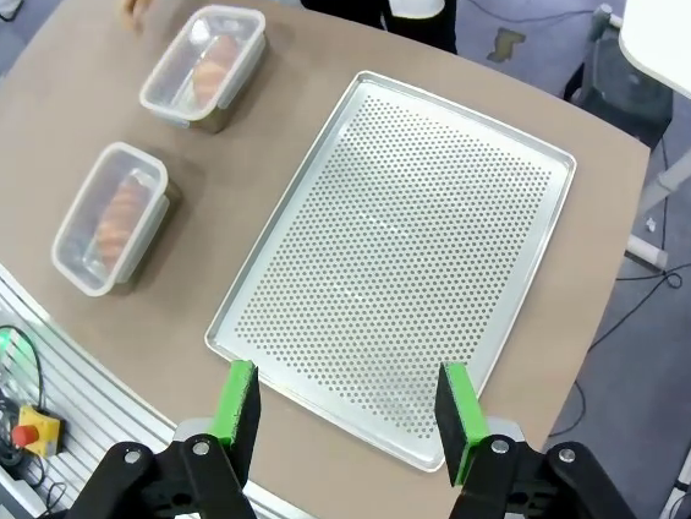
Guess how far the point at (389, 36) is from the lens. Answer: Maybe 22.8 in.
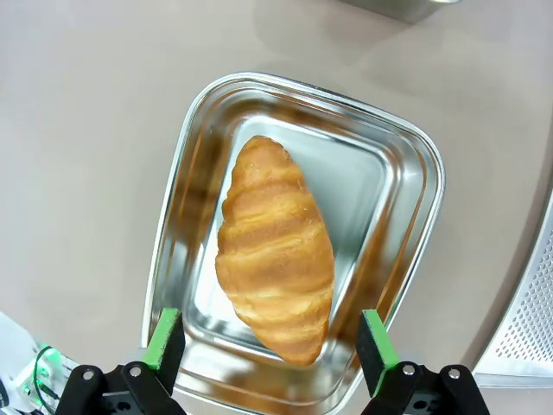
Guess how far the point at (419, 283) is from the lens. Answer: Maybe 8.0 in.
